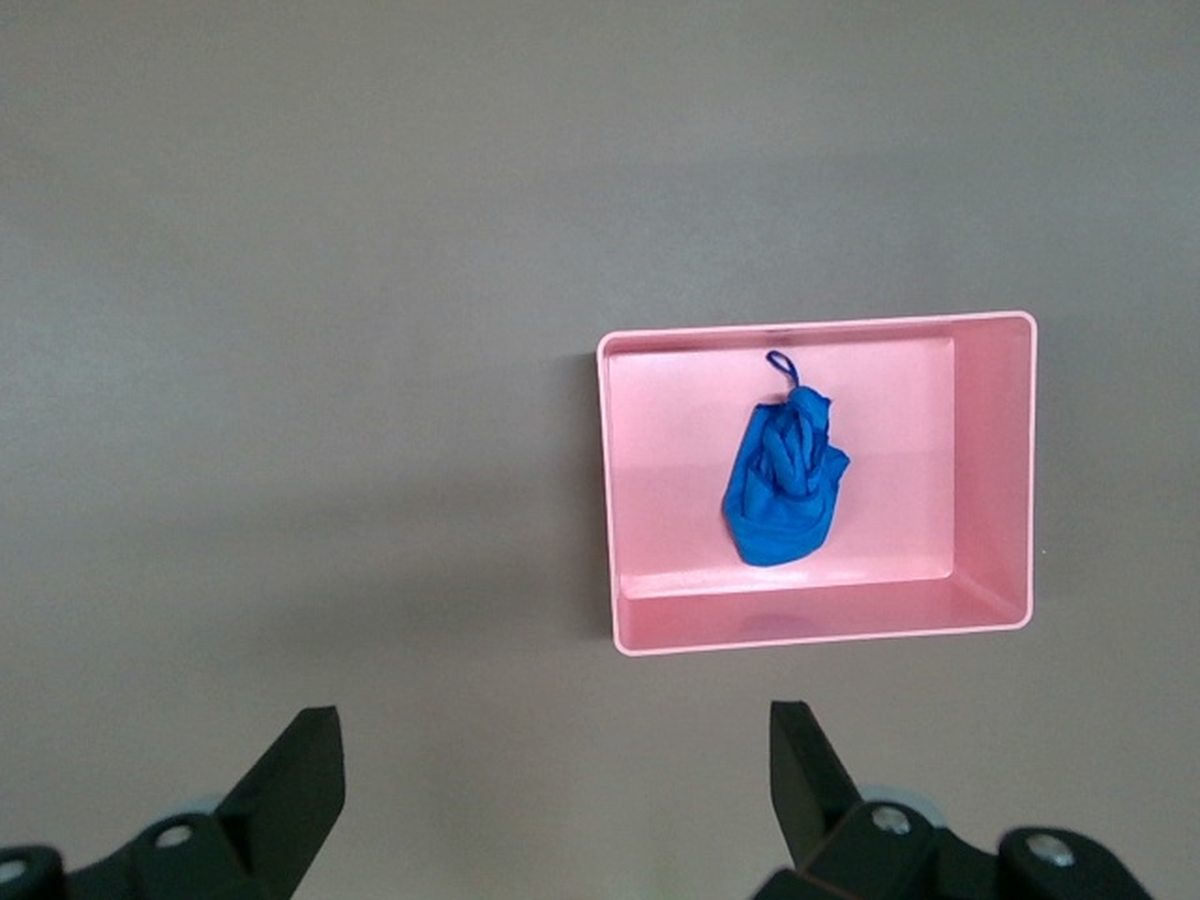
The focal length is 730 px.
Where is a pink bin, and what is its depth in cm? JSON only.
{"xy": [927, 554], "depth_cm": 63.6}
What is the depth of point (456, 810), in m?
0.66
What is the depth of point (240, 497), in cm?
61.7
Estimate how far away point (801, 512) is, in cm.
58.9
